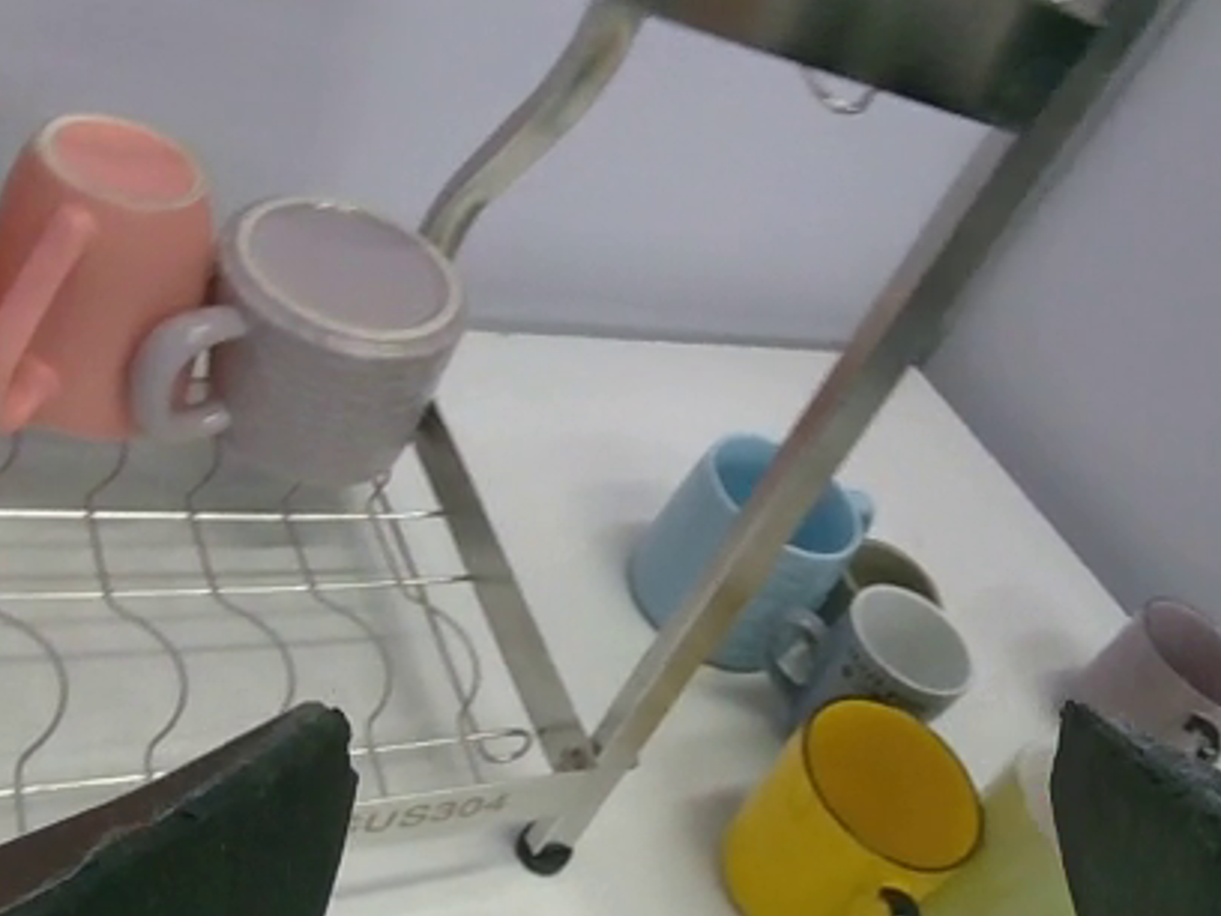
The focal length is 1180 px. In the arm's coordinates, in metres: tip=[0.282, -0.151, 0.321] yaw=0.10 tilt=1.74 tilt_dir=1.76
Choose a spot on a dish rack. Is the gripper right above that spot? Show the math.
Dish rack: pixel (1, 630)
Where the gripper would land: below the image
Gap right in the image ≈ -0.159 m
Gap up in the image ≈ 0.225 m
Image right, in the arm's axes = (cos(yaw), sin(yaw)) = (cos(0.10), sin(0.10)) = (0.995, 0.100)
Image up, in the arm's axes = (-sin(yaw), cos(yaw)) = (-0.100, 0.995)
Move = gap right × image right + gap up × image up = -0.159 × (0.995, 0.100) + 0.225 × (-0.100, 0.995) = (-0.181, 0.208) m
Goal = tip + move = (0.282, -0.151) + (-0.181, 0.208) = (0.101, 0.057) m
Distance to move = √((-0.181)² + 0.208²) = 0.276 m
Lined up (within 0.02 m)? 0.276 ≥ 0.02, so no
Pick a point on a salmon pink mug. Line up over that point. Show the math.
Salmon pink mug: pixel (94, 255)
Where the gripper would land: below the image
Gap right in the image ≈ -0.169 m
Gap up in the image ≈ 0.286 m
Image right, in the arm's axes = (cos(yaw), sin(yaw)) = (cos(0.10), sin(0.10)) = (0.995, 0.100)
Image up, in the arm's axes = (-sin(yaw), cos(yaw)) = (-0.100, 0.995)
Move = gap right × image right + gap up × image up = -0.169 × (0.995, 0.100) + 0.286 × (-0.100, 0.995) = (-0.197, 0.268) m
Goal = tip + move = (0.282, -0.151) + (-0.197, 0.268) = (0.085, 0.117) m
Distance to move = √((-0.197)² + 0.268²) = 0.333 m
Lined up before the move (within 0.02 m)? 0.333 ≥ 0.02, so no
